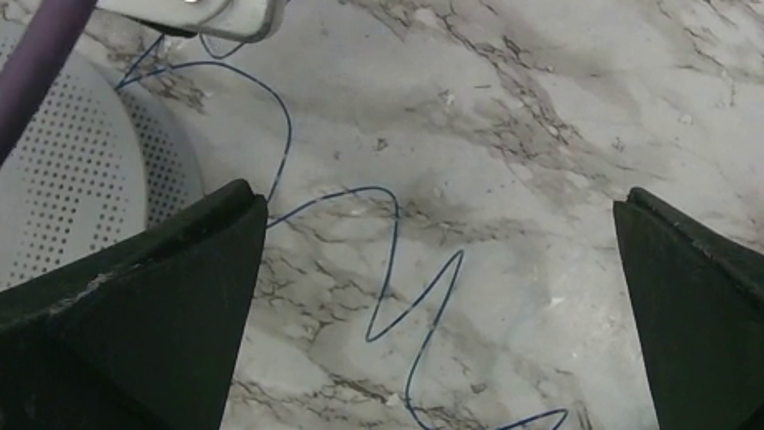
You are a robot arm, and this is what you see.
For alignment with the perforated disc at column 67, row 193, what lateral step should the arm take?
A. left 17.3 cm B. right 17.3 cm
A. left 17.3 cm
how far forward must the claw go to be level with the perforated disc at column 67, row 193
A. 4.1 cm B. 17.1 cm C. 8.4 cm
C. 8.4 cm
